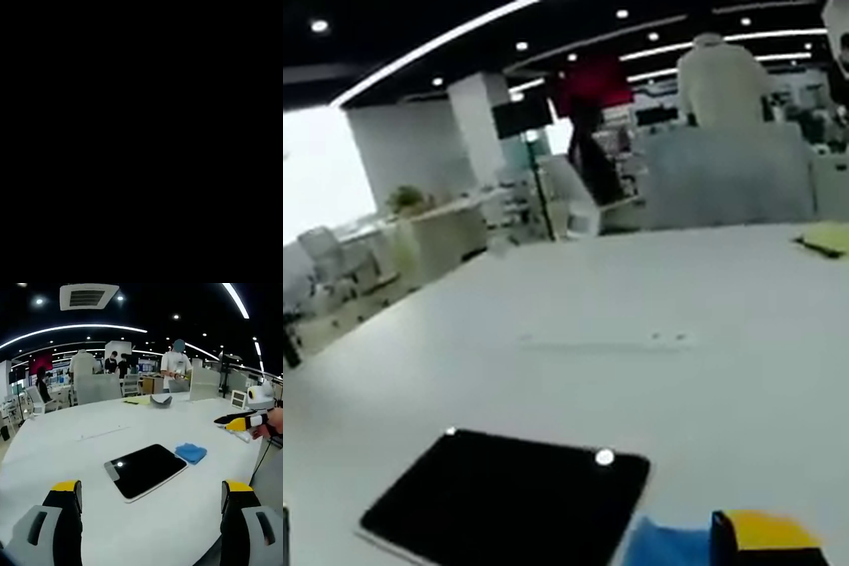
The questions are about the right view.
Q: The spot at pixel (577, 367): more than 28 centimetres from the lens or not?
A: Yes
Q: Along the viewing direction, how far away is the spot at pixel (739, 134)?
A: Along the camera's viewing axis, the spot at pixel (739, 134) is 103.7 centimetres out.
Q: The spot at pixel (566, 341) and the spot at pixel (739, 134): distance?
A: The real-world distance between the spot at pixel (566, 341) and the spot at pixel (739, 134) is approximately 80.2 centimetres.
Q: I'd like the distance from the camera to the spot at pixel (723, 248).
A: From the lens, the spot at pixel (723, 248) is about 86.8 centimetres away.
